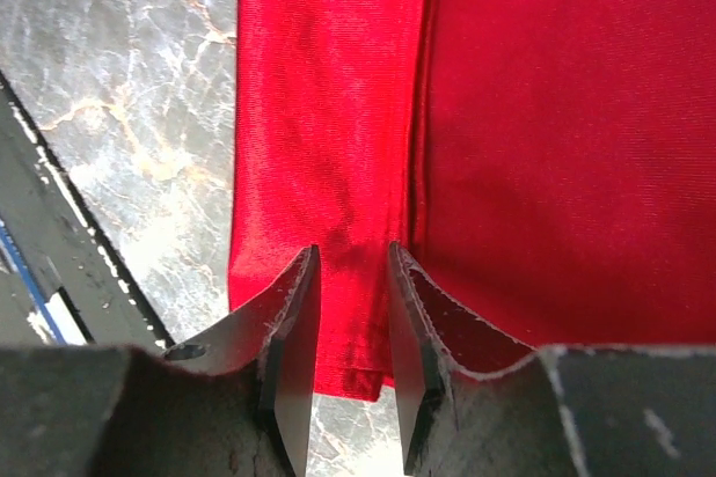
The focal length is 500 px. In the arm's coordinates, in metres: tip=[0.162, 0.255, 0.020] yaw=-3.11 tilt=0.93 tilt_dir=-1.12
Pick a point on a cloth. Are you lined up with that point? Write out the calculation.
Cloth: at (598, 163)
Spot straight below the gripper: (365, 253)
Error right in the picture ≈ 0.065 m
Error up in the picture ≈ 0.028 m
Picture right, in the arm's axes = (cos(yaw), sin(yaw)) = (cos(-3.11), sin(-3.11)) = (-1.000, -0.032)
Picture up, in the arm's axes = (-sin(yaw), cos(yaw)) = (0.032, -1.000)
Move = error right × picture right + error up × picture up = 0.065 × (-1.000, -0.032) + 0.028 × (0.032, -1.000) = (-0.064, -0.030) m
Goal = tip + move = (0.162, 0.255) + (-0.064, -0.030) = (0.098, 0.225) m
Length of the move = √((-0.064)² + (-0.030)²) = 0.071 m
Lined up (within 0.02 m)? 0.071 ≥ 0.02, so no
